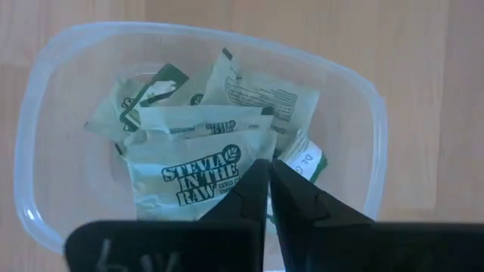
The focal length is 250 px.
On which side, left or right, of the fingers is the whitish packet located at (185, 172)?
left

